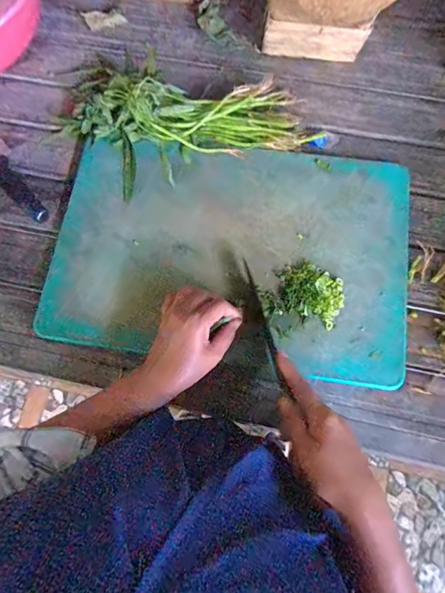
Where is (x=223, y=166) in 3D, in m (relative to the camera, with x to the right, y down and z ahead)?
(0.001, -0.175, 0.503)

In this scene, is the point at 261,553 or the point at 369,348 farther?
the point at 369,348

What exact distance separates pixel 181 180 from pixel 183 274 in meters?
0.132

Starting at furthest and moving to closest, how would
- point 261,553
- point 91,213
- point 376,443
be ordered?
point 91,213 → point 376,443 → point 261,553

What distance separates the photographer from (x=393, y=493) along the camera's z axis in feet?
4.025

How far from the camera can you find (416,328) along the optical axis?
0.457m

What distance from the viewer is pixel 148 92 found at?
502 mm

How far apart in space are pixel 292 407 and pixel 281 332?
0.314 feet

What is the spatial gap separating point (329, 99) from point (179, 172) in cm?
25.0

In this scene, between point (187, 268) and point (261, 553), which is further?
point (187, 268)

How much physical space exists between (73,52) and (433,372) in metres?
0.695

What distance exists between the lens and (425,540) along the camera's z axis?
1203 millimetres

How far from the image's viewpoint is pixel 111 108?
0.508m

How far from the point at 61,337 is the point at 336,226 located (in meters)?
0.372

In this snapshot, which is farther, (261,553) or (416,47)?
(416,47)

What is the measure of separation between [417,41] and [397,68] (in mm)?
46

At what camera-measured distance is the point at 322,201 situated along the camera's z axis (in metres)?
0.488

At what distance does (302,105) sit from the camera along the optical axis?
0.544m

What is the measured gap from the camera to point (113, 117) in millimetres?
508

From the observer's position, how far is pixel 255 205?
1.608 feet

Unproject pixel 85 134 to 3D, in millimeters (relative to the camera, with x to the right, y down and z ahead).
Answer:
(-194, -230, 530)

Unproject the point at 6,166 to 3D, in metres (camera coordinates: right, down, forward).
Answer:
(-0.310, -0.186, 0.536)

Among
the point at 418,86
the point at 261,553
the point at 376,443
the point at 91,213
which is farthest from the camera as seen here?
the point at 418,86
